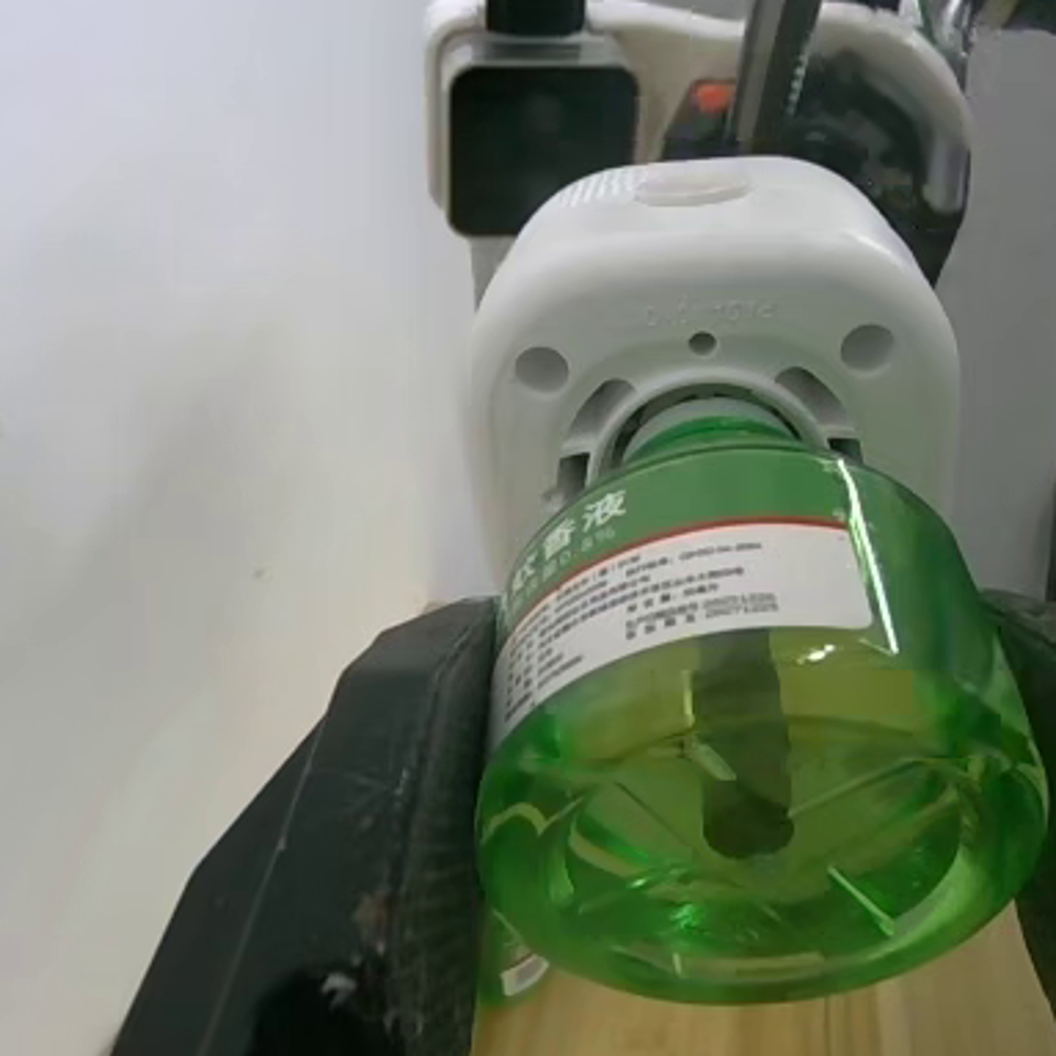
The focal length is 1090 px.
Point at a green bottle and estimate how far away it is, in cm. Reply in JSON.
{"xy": [767, 784], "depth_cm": 7.3}
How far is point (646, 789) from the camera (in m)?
0.07
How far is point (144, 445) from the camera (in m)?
0.34
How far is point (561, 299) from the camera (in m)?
0.10
